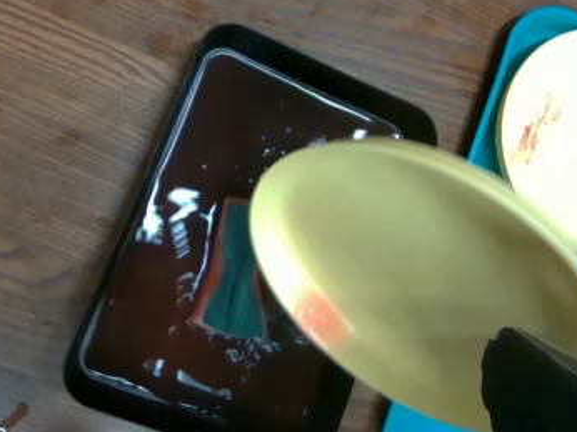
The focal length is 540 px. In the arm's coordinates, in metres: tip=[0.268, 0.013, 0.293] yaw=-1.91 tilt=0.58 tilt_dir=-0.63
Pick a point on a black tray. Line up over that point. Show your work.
Black tray: at (230, 427)
Going straight down, the gripper lands at: (143, 246)
Error right in the image ≈ 0.065 m
Error up in the image ≈ -0.129 m
Image right, in the arm's axes = (cos(yaw), sin(yaw)) = (cos(-1.91), sin(-1.91)) = (-0.333, -0.943)
Image up, in the arm's axes = (-sin(yaw), cos(yaw)) = (0.943, -0.333)
Move = error right · image right + error up · image up = 0.065 · (-0.333, -0.943) + (-0.129) · (0.943, -0.333) = (-0.143, -0.018) m
New position = tip + move = (0.268, 0.013) + (-0.143, -0.018) = (0.125, -0.005) m
Length of the move = √((-0.143)² + (-0.018)²) = 0.144 m
Lined up already (within 0.02 m)? 0.144 ≥ 0.02, so no
